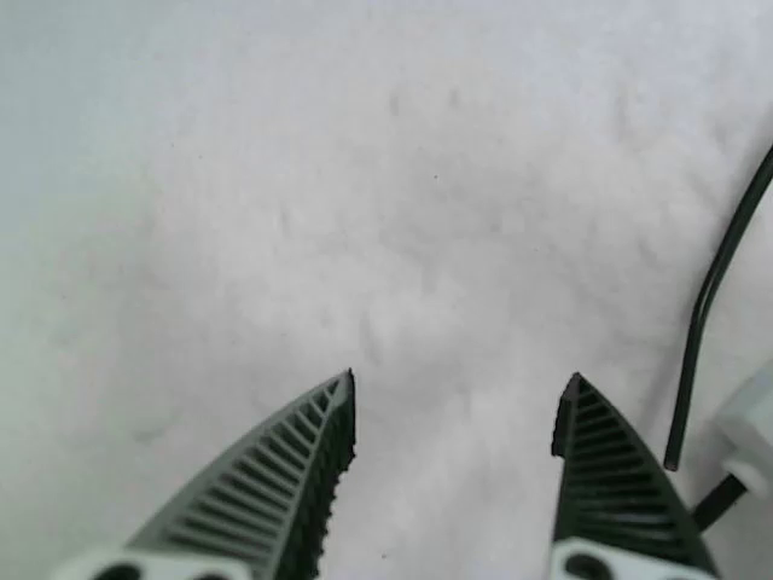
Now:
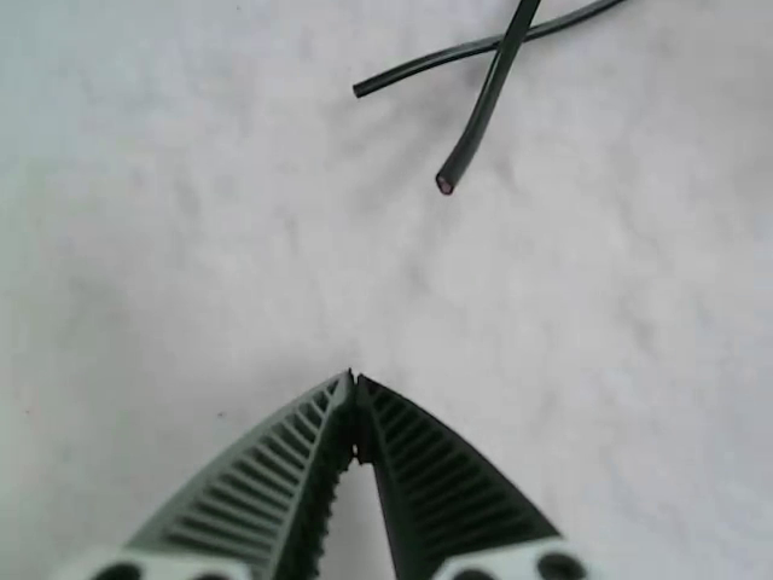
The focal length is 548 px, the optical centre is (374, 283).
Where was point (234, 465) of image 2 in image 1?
on the gripper
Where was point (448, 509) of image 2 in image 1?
on the gripper
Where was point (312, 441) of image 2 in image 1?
on the gripper
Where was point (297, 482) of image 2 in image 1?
on the gripper
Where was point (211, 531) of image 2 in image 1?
on the gripper
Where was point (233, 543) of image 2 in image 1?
on the gripper
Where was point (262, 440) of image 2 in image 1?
on the gripper
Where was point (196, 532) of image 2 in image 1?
on the gripper
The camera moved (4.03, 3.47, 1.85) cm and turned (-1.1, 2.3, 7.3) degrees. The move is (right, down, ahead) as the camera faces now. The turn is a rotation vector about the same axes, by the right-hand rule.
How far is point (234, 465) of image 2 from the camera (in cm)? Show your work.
Match in image 1: it moves with the camera, so can't triangulate
Depth ≈ 9.7 cm
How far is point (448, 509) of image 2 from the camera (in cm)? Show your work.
Match in image 1: it moves with the camera, so can't triangulate
Depth ≈ 9.0 cm
